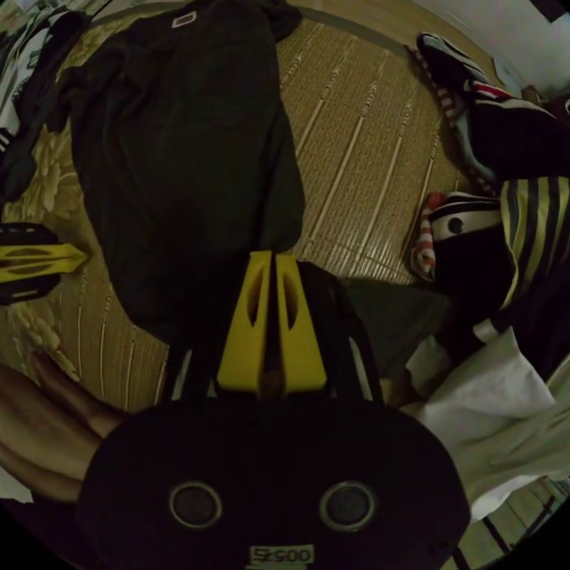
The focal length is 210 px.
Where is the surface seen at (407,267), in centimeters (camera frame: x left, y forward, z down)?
(-17.4, 27.2, -2.2)

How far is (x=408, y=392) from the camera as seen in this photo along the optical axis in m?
0.301

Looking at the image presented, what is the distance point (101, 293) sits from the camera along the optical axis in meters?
0.267

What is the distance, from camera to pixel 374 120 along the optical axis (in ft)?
0.755

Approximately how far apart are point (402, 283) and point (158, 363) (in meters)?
0.386

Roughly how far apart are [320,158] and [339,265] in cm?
14.2

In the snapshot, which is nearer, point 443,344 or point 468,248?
point 468,248

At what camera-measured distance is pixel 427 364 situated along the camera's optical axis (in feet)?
0.890

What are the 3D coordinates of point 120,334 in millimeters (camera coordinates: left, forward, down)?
(266, 281, 89)

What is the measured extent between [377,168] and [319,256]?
0.482ft

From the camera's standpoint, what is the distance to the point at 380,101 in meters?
0.223

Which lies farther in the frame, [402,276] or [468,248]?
[402,276]

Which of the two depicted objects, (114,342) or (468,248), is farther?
(114,342)

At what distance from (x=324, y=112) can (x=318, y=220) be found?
15.6 cm

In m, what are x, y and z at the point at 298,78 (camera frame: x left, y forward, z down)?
(-0.022, 0.214, -0.296)

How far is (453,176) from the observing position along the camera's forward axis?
0.251 meters

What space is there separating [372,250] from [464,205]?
14.2 cm

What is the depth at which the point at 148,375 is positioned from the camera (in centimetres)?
29.5

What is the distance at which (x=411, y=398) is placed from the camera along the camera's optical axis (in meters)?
0.302

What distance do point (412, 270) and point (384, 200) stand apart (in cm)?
10.8

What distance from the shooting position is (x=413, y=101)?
0.728 ft
